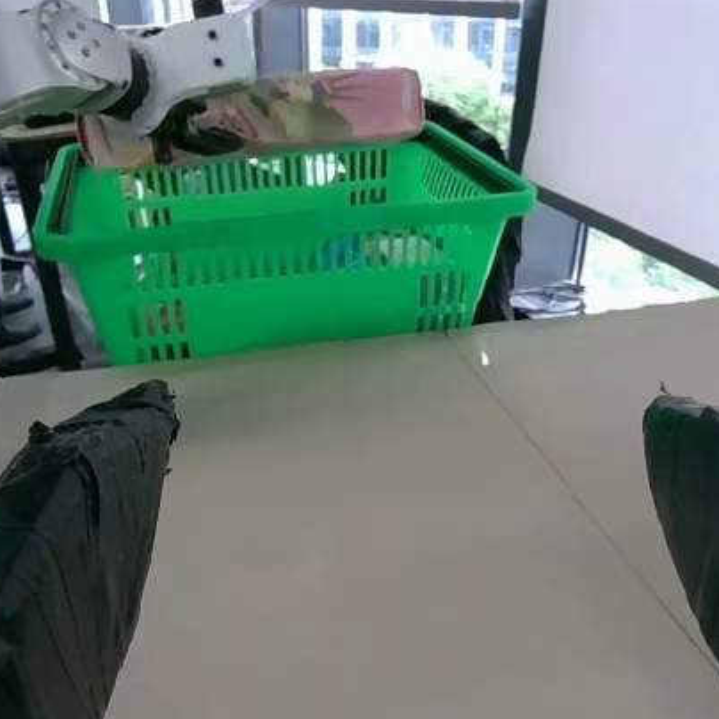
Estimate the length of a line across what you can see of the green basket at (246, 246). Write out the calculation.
Real size ~ 37.2 cm
Endpoints: (52, 258), (501, 231)
Size in pixels = sqrt((501 - 52)**2 + (258 - 231)**2) = 450 px
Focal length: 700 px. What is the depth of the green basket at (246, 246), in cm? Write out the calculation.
Distance from the camera = focal length * real size / size in pixels = 700 * 37.2 / 450 = 57.9 cm
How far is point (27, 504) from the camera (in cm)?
6.5
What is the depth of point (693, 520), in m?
0.09
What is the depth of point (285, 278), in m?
0.59
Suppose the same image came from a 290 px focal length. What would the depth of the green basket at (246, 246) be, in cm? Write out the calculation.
Distance from the camera = focal length * real size / size in pixels = 290 * 37.2 / 450 = 24.0 cm
